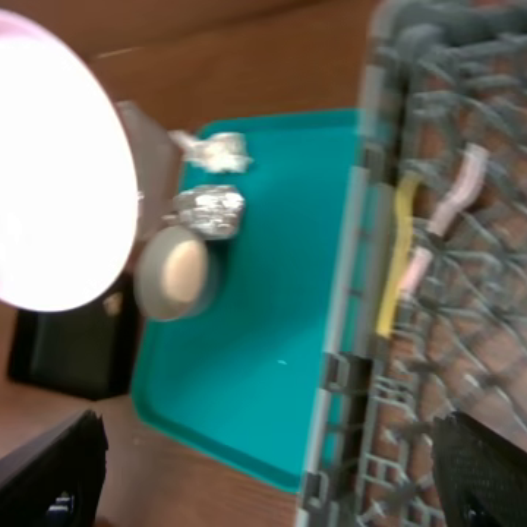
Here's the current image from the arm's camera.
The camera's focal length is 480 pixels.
The silver foil wrapper at column 208, row 205 measures 8.7 centimeters across.
